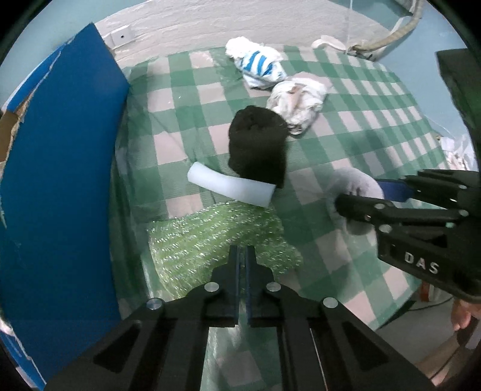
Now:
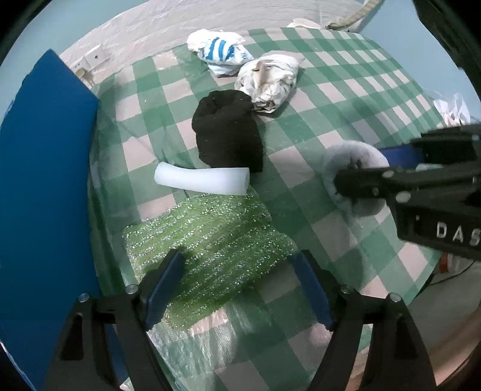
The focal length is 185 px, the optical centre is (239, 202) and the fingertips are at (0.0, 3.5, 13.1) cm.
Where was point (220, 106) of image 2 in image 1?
[257, 124]
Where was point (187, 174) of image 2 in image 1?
[220, 179]
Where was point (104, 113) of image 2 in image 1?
[135, 101]
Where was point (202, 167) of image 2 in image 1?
[232, 175]
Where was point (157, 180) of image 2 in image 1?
[191, 179]
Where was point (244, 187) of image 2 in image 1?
[268, 201]
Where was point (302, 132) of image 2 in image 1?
[319, 156]
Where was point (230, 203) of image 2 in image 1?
[252, 213]
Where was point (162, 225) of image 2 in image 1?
[189, 225]
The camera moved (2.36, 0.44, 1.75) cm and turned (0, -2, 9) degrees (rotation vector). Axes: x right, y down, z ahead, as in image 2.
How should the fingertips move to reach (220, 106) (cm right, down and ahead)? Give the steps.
In image 1: (257, 124)
Lens distortion: too large to triangulate
Estimated depth ≈ 12.0 cm
Right of the camera ≈ -1.4 cm
Down from the camera ≈ -6.9 cm
Offset = (right, down, depth) - fingertips = (-1.4, -6.9, 12.0) - (0.0, 3.5, 13.1) = (-1.4, -10.4, -1.1) cm
Between the fingers? no
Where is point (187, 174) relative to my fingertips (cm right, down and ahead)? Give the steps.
In image 1: (220, 179)
Lens distortion: small
Corrected for the turn = (220, 179) rotated by (0, 2, -9) degrees = (223, 182)
Disparity in x = 223 - 187 = 36 px
Pixels from centre = 223 - 239 = -16 px
Depth = (focal length * move right - pixels from centre * move ahead) / disparity = (185 * 2.36 - (-16) * 1.75) / 36 = (436.6 - (-28)) / 36 = 464.6 / 36 = 12.9 cm
Right of the camera ≈ -3.8 cm
Down from the camera ≈ -2.0 cm
Offset = (right, down, depth) - fingertips = (-3.8, -2.0, 12.9) - (0.0, 3.5, 13.1) = (-3.8, -5.5, -0.2) cm
Between the fingers? no
